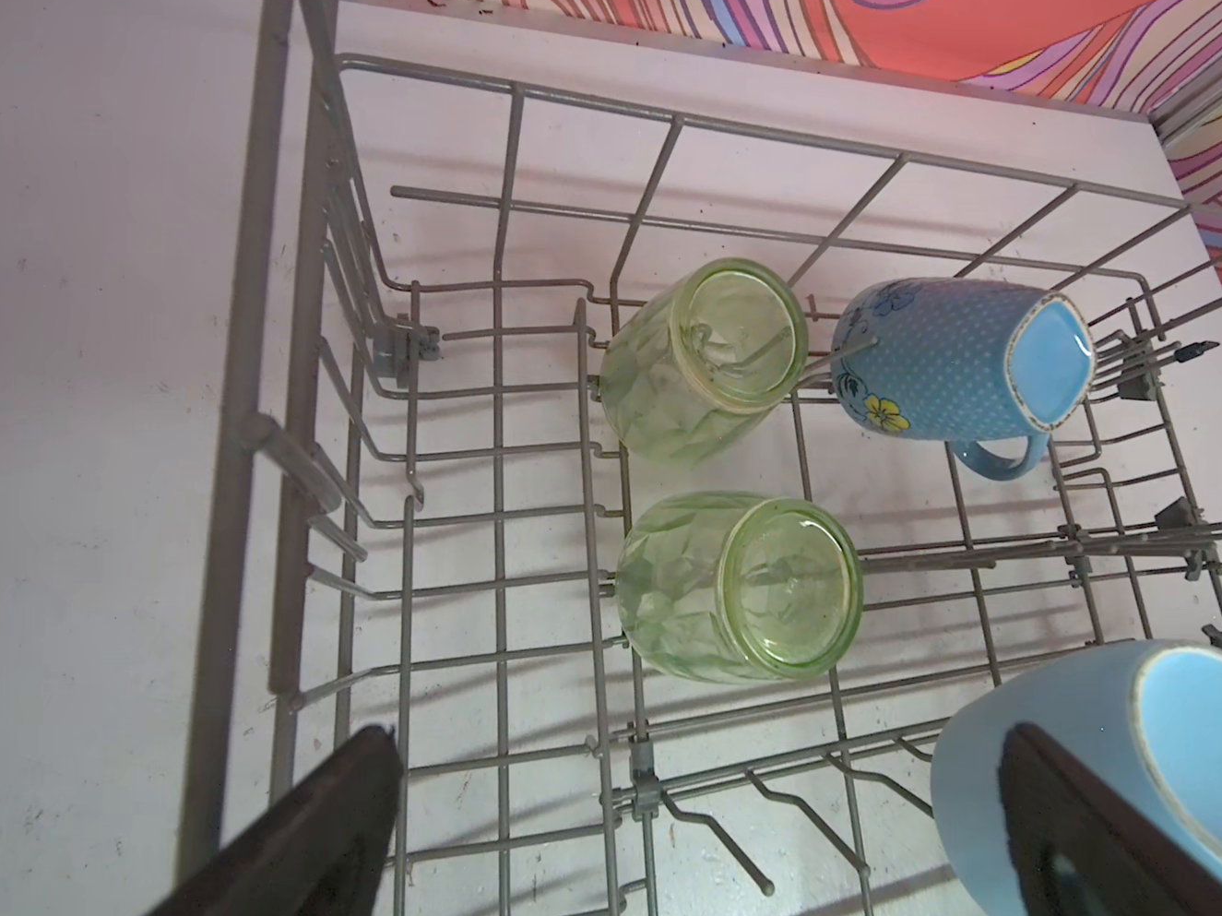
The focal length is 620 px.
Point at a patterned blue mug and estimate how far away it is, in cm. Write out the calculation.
Position in the image: (972, 370)
Opposite edges: (845, 312), (1075, 406)
Size in the image = sqrt((1075 - 845)^2 + (406 - 312)^2) = 248 px
Real size: about 11.4 cm
Depth = focal length * real size / size in the image = 620 * 11.4 / 248 = 28.5 cm
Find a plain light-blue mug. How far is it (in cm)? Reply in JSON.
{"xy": [1168, 716], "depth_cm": 17.2}
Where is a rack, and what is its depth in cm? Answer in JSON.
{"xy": [836, 778], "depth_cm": 34.1}
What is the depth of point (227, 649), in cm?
8.7
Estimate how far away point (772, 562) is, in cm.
23.5
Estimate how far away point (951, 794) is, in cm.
22.5
